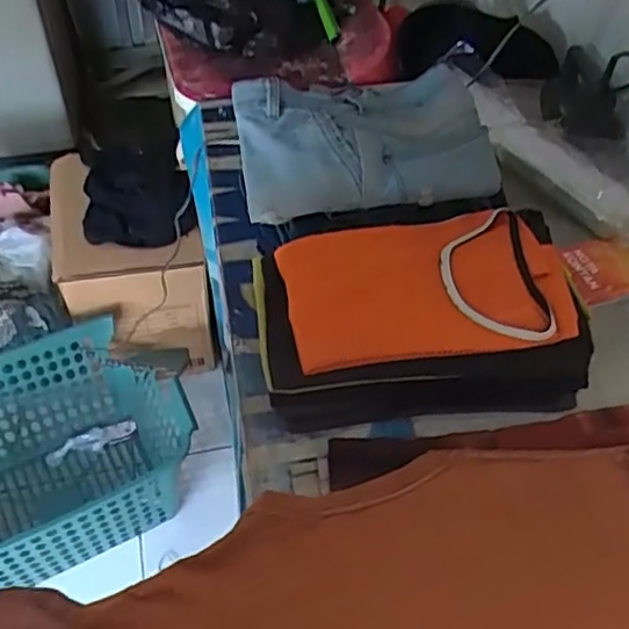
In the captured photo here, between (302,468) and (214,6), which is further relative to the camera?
(214,6)

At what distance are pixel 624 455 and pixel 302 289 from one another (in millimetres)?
376

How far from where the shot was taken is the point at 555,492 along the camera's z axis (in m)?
0.679

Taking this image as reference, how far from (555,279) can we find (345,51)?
26.82 inches

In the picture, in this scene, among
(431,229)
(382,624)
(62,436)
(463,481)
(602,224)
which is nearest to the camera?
(382,624)

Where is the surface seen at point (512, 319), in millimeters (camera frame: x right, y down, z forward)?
(202, 6, 704)

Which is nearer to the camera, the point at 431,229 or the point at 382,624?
the point at 382,624

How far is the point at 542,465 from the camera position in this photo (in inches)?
27.62

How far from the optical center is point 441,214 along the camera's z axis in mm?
835

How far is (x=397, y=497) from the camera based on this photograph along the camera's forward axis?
0.677 metres

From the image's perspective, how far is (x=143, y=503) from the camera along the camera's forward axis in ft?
4.491

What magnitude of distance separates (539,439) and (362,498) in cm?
20.3

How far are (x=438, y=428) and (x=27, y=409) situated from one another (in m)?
1.111

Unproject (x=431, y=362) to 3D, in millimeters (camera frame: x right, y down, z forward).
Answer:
(118, 49, 701)

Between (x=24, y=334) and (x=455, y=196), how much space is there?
3.325 ft

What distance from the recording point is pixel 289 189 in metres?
0.778

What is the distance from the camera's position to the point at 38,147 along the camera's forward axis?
2.144 m

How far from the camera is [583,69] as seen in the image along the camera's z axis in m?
1.217

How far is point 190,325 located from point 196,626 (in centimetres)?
108.1

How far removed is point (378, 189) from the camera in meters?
0.790

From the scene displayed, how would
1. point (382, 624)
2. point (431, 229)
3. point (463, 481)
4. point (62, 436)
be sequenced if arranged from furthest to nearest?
point (62, 436), point (431, 229), point (463, 481), point (382, 624)

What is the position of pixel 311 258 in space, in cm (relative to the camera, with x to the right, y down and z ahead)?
(-0.2, -6.0, 76.0)

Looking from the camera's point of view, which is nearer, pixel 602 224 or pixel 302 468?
pixel 302 468
